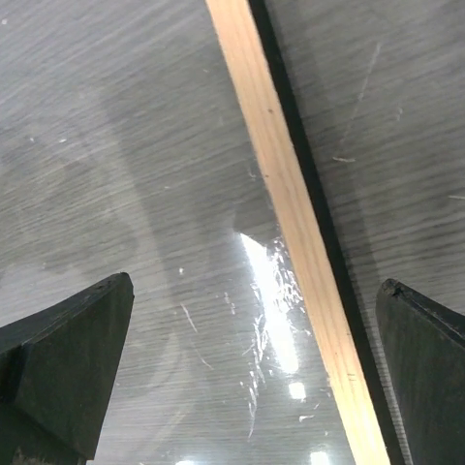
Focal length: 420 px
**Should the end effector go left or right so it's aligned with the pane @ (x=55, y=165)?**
left

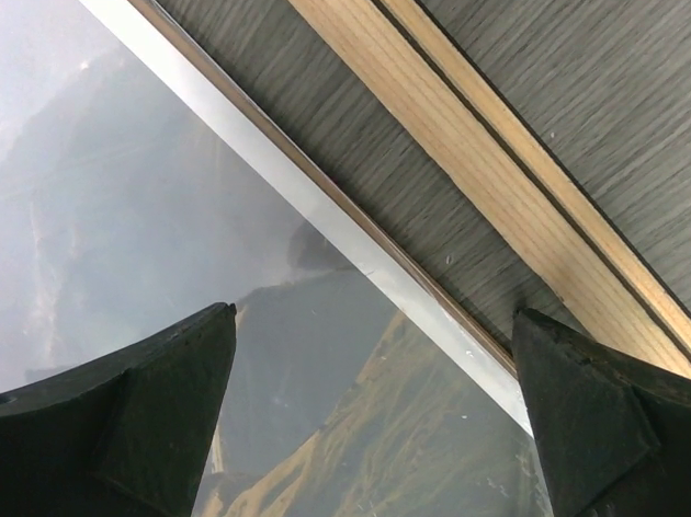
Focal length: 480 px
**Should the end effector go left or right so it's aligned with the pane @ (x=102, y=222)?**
left

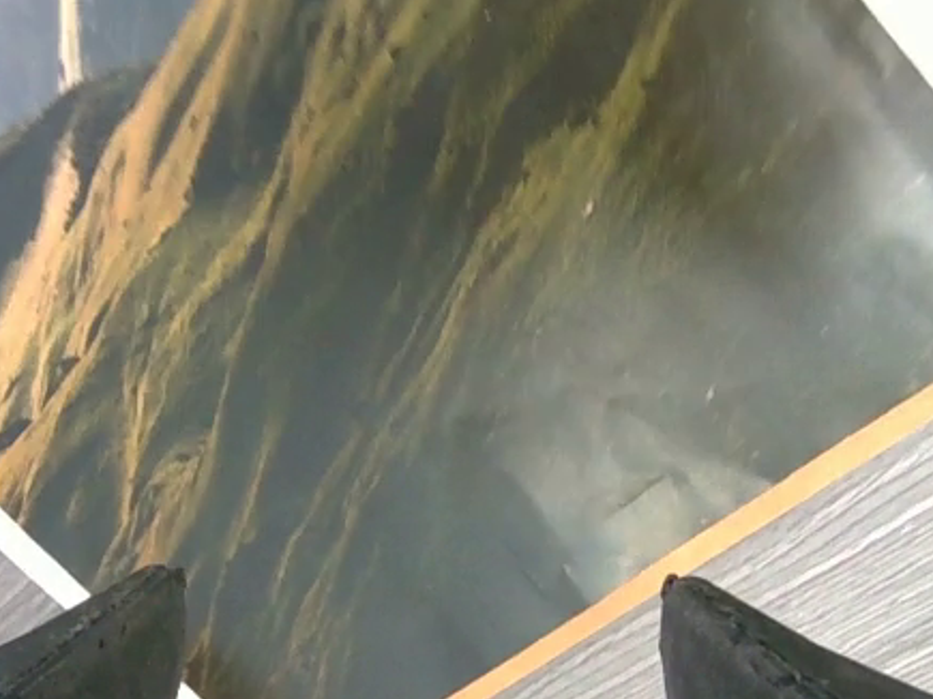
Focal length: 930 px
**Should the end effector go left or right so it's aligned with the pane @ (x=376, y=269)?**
left

